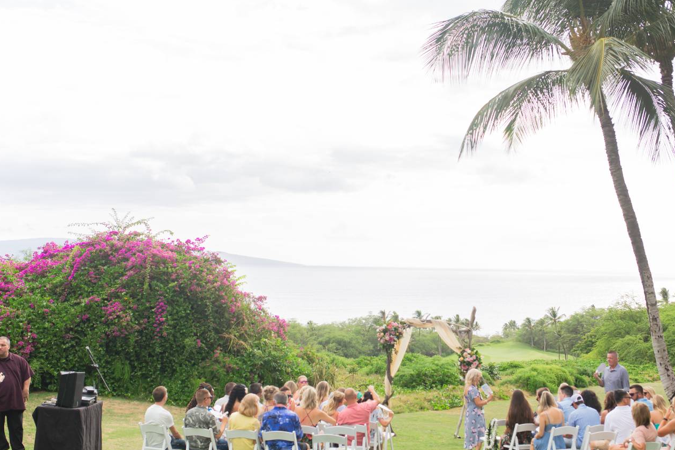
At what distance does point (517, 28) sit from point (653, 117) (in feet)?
10.3

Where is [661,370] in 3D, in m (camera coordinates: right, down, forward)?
(6.22, 2.79, 12.17)

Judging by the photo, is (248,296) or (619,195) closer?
(619,195)

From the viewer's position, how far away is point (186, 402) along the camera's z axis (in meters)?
15.0

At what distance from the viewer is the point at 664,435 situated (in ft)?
22.9

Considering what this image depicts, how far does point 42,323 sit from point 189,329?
3189 millimetres

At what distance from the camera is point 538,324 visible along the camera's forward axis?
60422 mm

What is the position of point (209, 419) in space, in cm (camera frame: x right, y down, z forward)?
(-154, 235, 785)

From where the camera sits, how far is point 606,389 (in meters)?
11.1

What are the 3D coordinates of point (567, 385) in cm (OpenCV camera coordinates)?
(332, 232, 920)

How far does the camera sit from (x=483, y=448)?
9.15 m

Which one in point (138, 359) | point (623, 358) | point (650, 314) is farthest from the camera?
point (623, 358)

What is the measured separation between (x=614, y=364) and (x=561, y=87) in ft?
18.5

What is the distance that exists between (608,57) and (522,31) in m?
2.28

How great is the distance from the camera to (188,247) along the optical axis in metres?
16.7

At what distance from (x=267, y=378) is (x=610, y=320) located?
933 inches

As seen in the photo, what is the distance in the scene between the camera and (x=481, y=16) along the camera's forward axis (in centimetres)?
1280

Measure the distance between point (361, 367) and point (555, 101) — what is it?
13546 millimetres

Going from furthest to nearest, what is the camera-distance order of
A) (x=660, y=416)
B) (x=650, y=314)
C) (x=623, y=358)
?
(x=623, y=358) → (x=650, y=314) → (x=660, y=416)

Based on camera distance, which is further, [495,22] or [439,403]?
[439,403]

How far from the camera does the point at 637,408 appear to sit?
6821 millimetres

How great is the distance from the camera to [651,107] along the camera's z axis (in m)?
12.2

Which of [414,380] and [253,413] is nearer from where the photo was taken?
[253,413]
